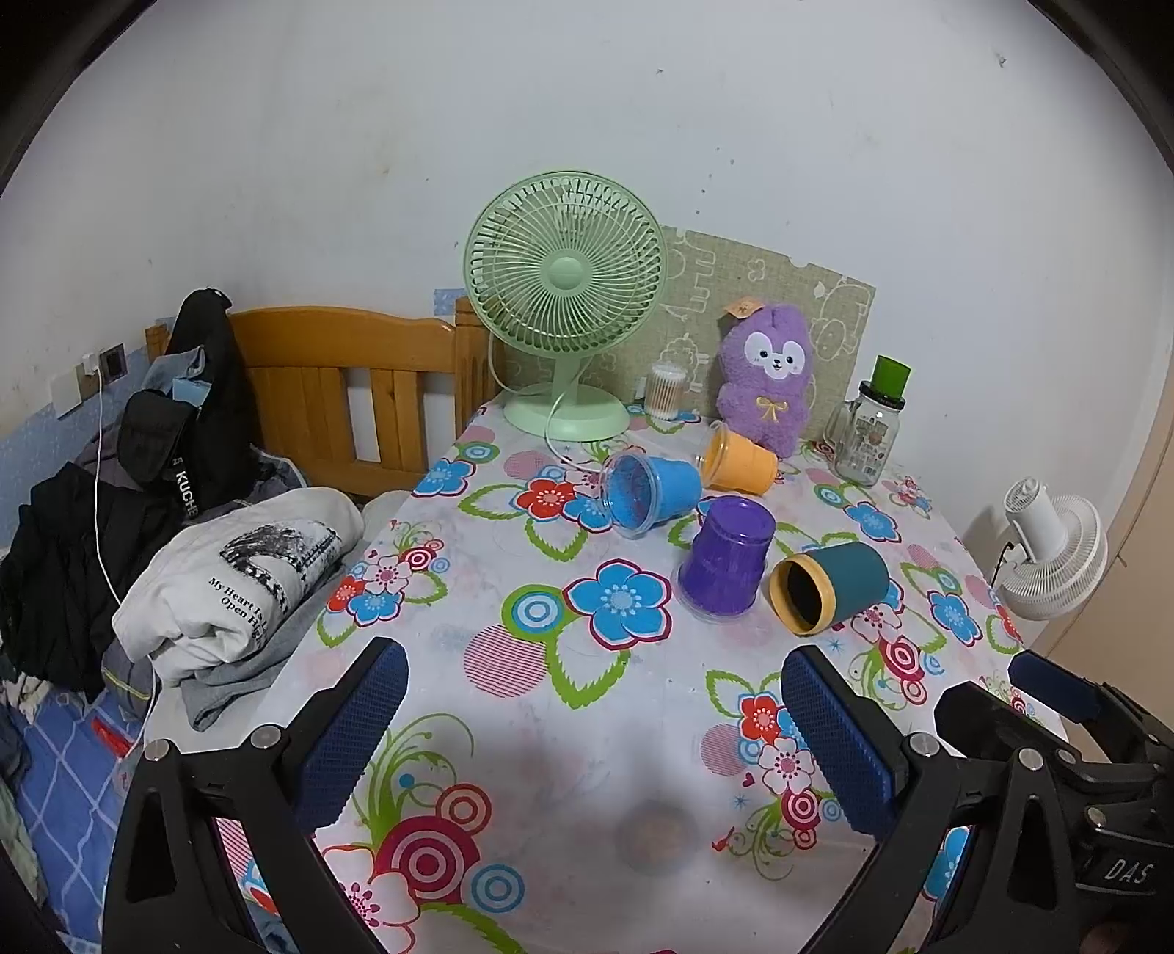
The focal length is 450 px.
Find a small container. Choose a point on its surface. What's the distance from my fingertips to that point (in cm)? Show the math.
Where the fingertips would meet: at (590, 629), depth ~ 13.1 cm
Small container: at (629, 501), depth ~ 43.9 cm
Ahead = object depth - fingertip depth = 43.9 - 13.1 = 30.8 cm
Right of the fingertips ~ 3.8 cm
Down from the fingertips ~ -4.4 cm
Distance = sqrt(ahead**2 + right**2 + down**2) = sqrt(30.8**2 + 3.8**2 + (-4.4)**2) = 31.3 cm
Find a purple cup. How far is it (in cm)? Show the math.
Position in the image: (719, 577)
Edges: (702, 615), (757, 502)
Size in the image = sqrt((757 - 702)**2 + (615 - 502)**2) = 126 px
Physical size ~ 9.7 cm
Distance = focal length * physical size / size in the image = 450 * 9.7 / 126 = 34.6 cm
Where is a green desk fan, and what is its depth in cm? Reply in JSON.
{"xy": [564, 256], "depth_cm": 40.0}
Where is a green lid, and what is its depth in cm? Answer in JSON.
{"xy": [890, 376], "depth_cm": 49.1}
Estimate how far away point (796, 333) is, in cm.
56.8
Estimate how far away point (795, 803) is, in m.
0.21
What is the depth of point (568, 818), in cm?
20.4
